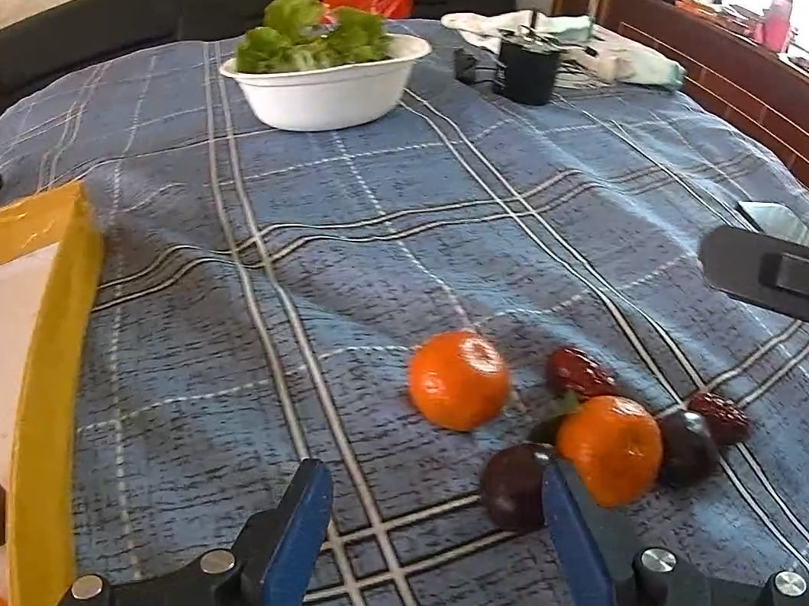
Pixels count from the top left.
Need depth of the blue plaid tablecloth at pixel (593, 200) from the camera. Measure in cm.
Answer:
26.6 centimeters
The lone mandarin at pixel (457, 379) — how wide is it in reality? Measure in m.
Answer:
0.033 meters
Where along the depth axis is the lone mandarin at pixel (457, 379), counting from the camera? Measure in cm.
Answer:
15.1 centimeters
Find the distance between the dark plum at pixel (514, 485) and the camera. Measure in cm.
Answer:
13.5 centimeters
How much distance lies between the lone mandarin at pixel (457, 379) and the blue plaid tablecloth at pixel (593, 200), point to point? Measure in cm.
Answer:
17.6 centimeters
